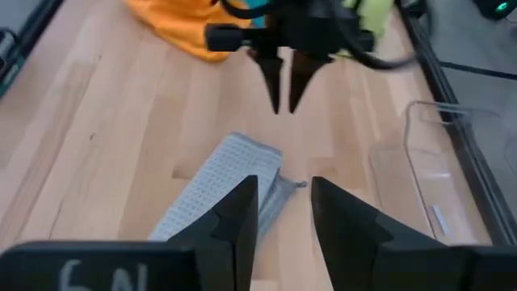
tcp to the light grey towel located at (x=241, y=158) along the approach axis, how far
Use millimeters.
223
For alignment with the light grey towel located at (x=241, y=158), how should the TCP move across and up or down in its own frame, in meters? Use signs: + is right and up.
[-0.035, -0.081]
